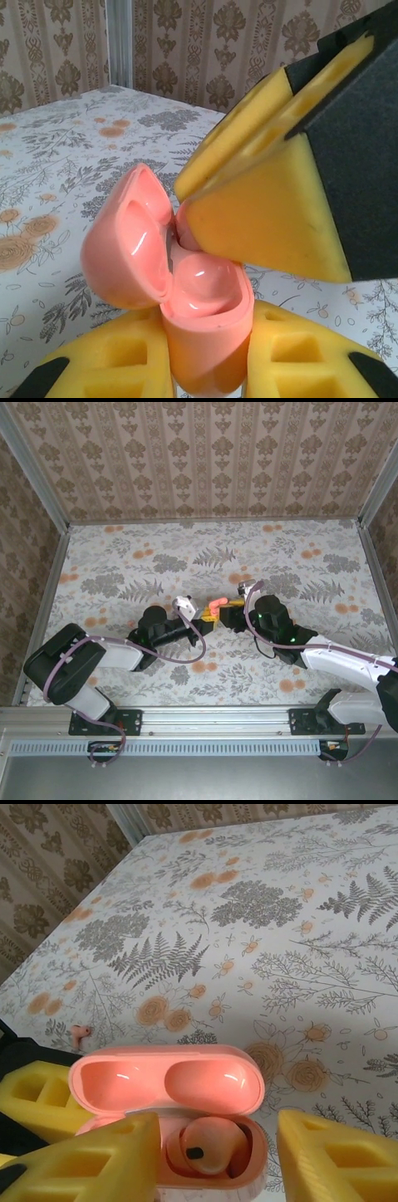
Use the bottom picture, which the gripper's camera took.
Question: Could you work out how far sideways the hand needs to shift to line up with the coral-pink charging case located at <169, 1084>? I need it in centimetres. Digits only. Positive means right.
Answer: -1.5

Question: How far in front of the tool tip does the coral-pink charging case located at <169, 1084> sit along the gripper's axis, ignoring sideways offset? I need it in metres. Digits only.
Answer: 0.008

